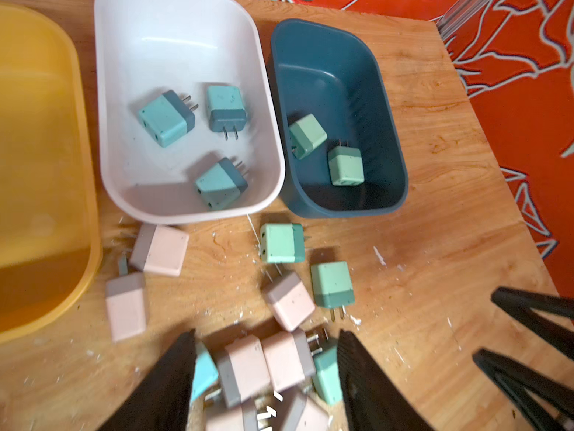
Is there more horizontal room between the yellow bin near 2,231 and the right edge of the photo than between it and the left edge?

yes

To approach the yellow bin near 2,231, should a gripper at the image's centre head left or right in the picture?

left

